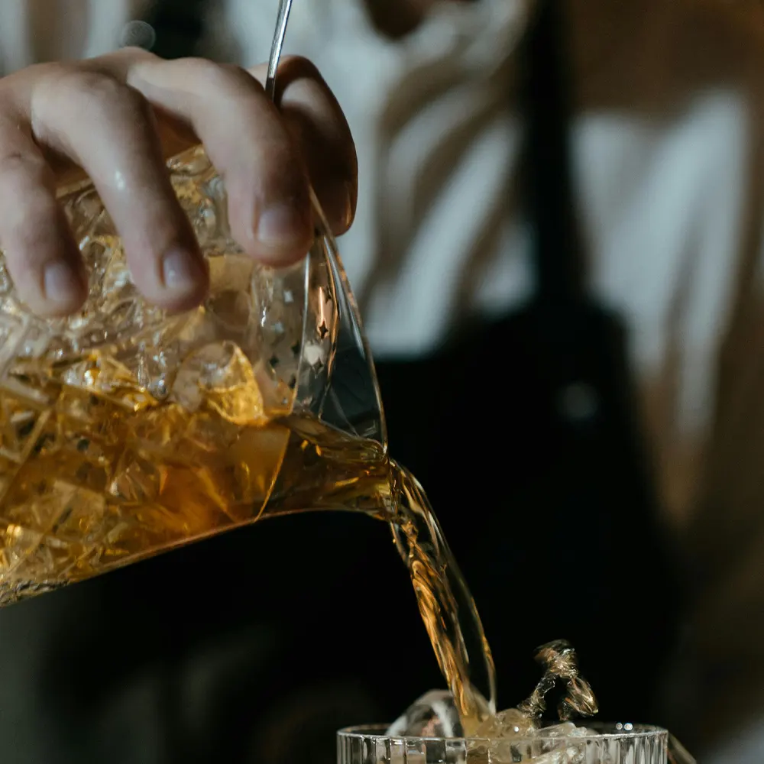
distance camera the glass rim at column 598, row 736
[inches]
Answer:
14.2 in.
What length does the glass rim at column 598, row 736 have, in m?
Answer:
0.085 m.
